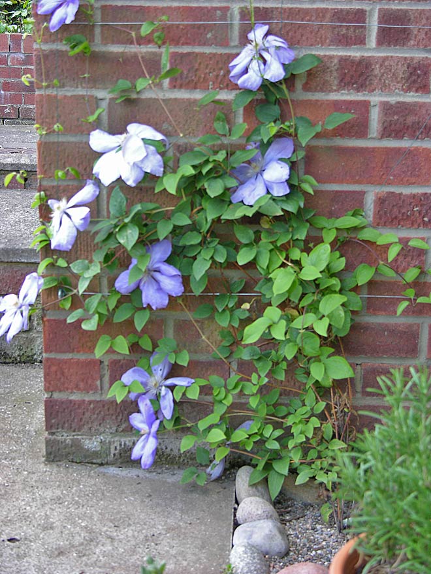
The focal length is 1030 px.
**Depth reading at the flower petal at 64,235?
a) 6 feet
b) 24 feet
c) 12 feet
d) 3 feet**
a

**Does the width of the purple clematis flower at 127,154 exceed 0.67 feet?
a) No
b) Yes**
a

